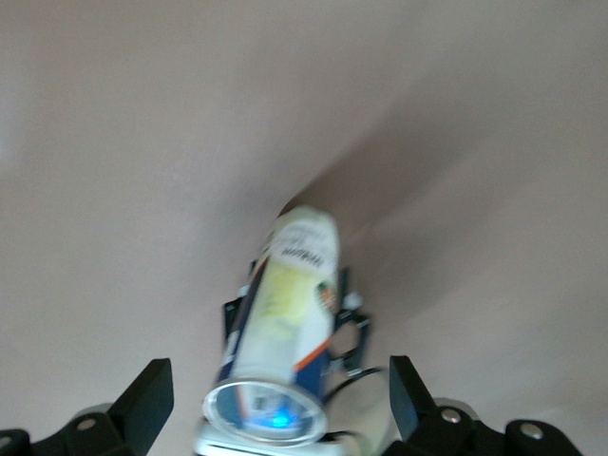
Query: Are my fingertips within 4 cm of the can at [285, 313]? Yes or no?
Result: no
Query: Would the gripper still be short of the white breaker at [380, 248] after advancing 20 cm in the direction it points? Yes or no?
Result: no white breaker in this image
